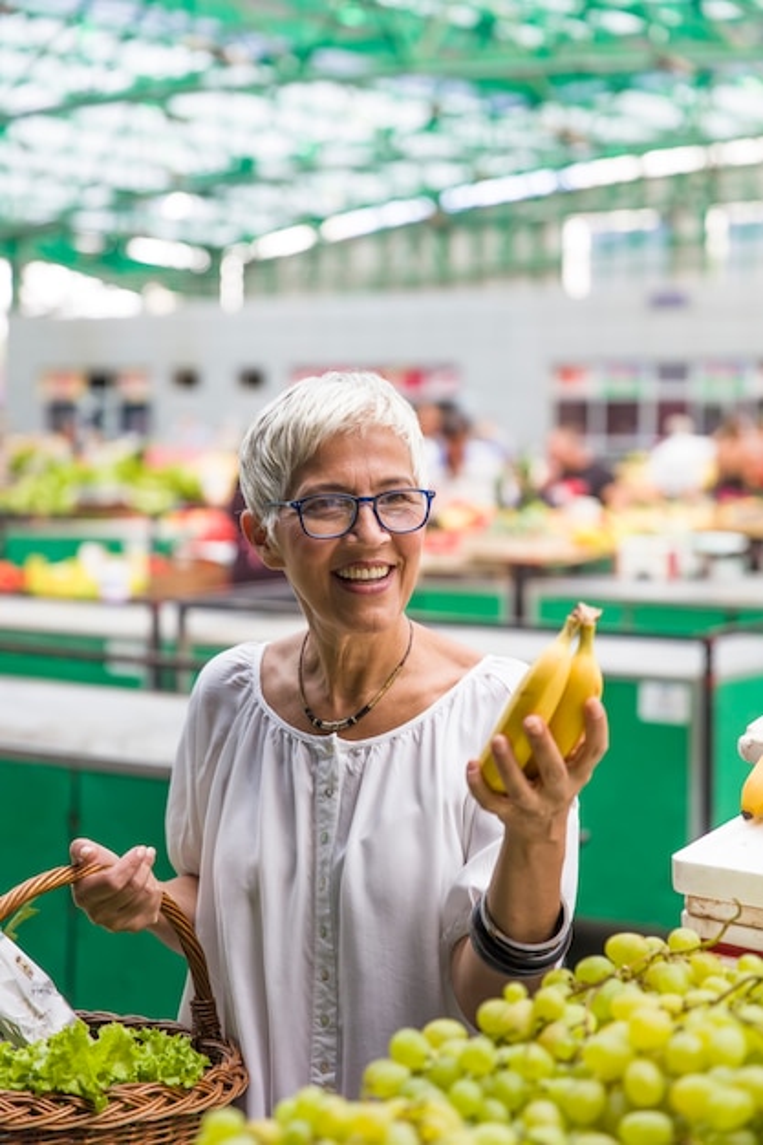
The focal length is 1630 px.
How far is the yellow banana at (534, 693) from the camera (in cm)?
138.9
